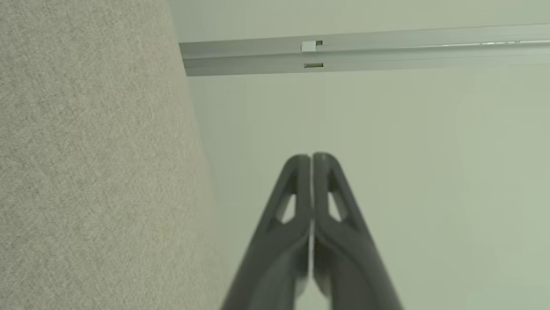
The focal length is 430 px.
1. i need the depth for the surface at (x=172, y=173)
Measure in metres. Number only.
0.385
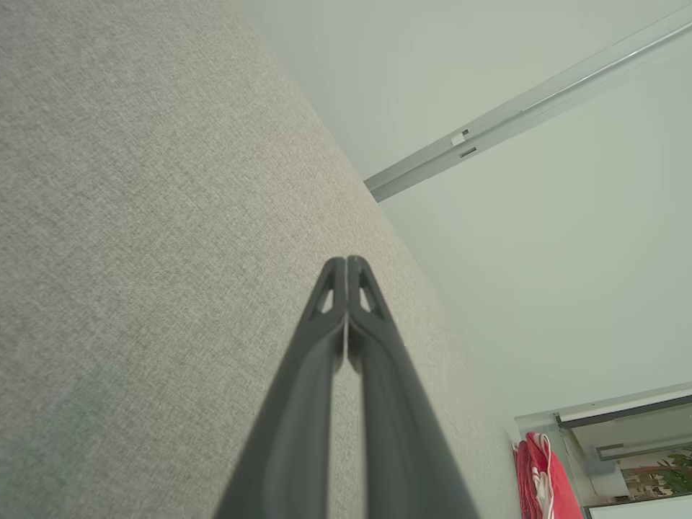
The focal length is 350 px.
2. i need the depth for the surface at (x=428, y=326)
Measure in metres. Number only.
0.436
